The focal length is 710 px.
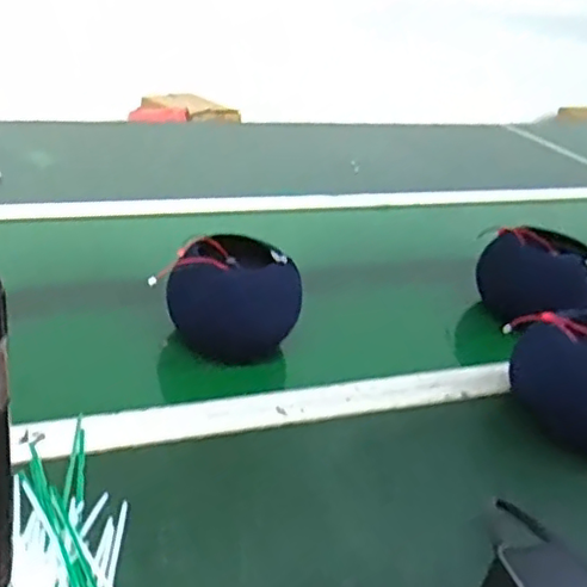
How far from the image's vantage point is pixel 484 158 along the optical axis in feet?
5.308

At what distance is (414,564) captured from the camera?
1.757 ft

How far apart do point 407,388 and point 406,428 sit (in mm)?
64

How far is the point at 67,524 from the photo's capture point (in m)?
0.485

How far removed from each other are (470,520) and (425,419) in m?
0.140

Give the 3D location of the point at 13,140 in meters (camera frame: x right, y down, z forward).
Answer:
(-0.492, -0.269, 1.183)

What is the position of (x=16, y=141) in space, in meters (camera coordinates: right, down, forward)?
(-0.489, -0.267, 1.186)

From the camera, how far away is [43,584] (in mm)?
443

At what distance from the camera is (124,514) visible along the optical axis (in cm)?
50.9

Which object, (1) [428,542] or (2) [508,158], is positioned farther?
(2) [508,158]

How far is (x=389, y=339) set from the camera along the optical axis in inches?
38.66

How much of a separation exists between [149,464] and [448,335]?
1.670 feet

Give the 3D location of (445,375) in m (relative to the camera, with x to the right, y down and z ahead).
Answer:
(0.149, 0.081, 0.754)

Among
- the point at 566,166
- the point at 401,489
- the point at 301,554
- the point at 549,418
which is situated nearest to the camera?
the point at 301,554

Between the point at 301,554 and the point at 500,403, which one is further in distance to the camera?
the point at 500,403

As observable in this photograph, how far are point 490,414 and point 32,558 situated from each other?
0.456 m

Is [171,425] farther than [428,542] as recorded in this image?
Yes

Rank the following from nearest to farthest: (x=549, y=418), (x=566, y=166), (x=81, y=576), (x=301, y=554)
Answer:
(x=81, y=576) → (x=301, y=554) → (x=549, y=418) → (x=566, y=166)

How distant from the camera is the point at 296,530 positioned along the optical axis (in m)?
0.547

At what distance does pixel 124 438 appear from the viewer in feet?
1.901

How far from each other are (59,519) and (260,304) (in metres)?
0.307

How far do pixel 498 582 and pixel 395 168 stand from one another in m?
1.145

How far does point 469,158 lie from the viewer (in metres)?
1.609
